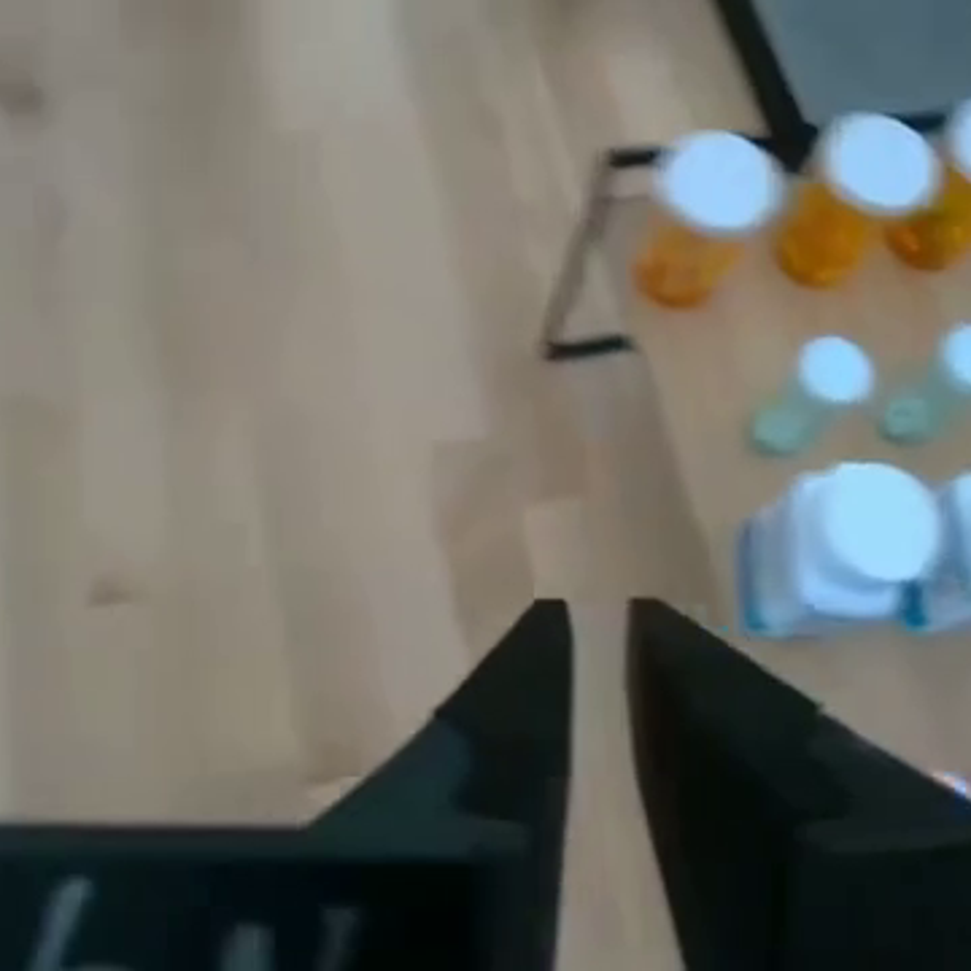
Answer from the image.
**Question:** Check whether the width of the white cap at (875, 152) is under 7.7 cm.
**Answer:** yes

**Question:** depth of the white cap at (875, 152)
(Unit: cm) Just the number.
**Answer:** 34.2

